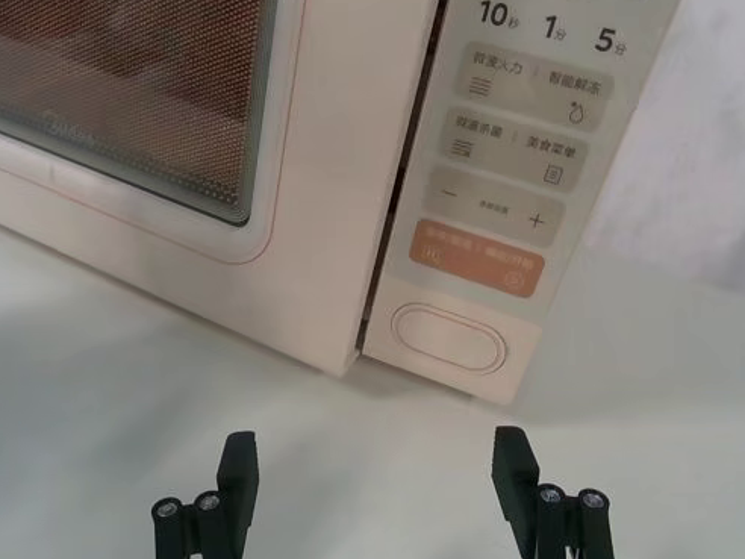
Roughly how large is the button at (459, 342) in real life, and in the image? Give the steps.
Actual size ≈ 5.7 cm
Edges: (395, 319), (504, 359)
Apparent size = √((504 - 395)² + (359 - 319)²) = 116 px
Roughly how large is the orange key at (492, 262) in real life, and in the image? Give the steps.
Actual size ≈ 5.8 cm
Edges: (414, 237), (538, 278)
Apparent size = √((538 - 414)² + (278 - 237)²) = 131 px
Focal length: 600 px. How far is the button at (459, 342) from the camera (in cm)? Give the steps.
Distance = focal length × actual size / apparent size = 600 × 5.7 / 116 = 29.5 cm
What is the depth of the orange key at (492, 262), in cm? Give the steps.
Distance = focal length × actual size / apparent size = 600 × 5.8 / 131 = 26.6 cm
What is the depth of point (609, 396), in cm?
35.0
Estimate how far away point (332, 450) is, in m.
0.27
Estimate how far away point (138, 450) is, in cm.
25.2
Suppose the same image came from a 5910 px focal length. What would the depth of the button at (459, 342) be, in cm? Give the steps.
Distance = focal length × actual size / apparent size = 5910 × 5.7 / 116 = 290.4 cm
